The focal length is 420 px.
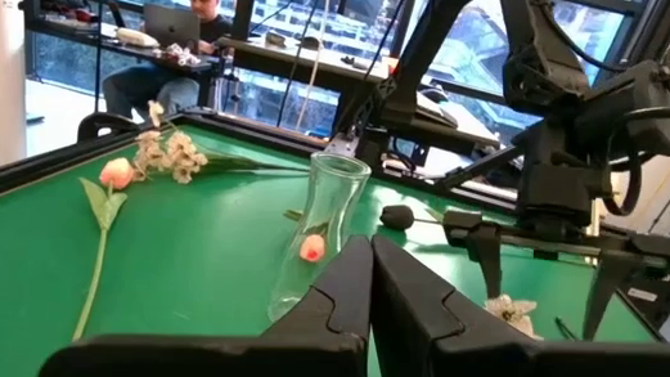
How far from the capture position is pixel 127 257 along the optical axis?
0.375 metres

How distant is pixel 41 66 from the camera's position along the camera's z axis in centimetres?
341.1

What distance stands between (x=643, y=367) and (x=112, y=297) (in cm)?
36.1

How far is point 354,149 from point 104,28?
2191 mm

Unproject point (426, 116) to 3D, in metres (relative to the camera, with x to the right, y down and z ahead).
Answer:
(0.243, -0.193, 1.122)

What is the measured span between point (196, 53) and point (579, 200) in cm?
248.6

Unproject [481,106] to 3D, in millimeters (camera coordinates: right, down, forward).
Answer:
(1187, -669, 3410)

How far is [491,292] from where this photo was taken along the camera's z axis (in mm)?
384

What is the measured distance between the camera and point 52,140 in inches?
110.46

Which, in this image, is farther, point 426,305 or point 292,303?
point 292,303

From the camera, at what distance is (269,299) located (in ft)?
1.232

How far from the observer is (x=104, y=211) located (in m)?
0.422

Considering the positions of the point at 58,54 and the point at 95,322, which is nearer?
the point at 95,322

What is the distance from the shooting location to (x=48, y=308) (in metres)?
0.298

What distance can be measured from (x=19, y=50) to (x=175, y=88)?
74.8cm

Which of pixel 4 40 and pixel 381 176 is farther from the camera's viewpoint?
pixel 4 40

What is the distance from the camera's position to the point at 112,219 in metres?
0.418

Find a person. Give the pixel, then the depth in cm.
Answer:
(205, 5), 265.4 cm
